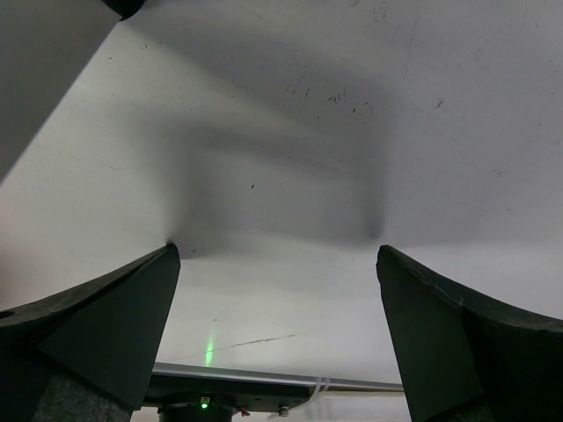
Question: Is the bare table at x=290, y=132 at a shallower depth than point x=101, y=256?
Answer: Yes

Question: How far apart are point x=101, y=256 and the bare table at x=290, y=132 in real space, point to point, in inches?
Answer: 4.1 inches

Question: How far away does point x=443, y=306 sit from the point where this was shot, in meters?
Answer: 0.084 meters

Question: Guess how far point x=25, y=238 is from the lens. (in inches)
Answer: 5.5 inches

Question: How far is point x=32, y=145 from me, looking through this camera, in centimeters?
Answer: 10.4 centimeters

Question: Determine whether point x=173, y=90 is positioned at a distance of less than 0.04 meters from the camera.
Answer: No

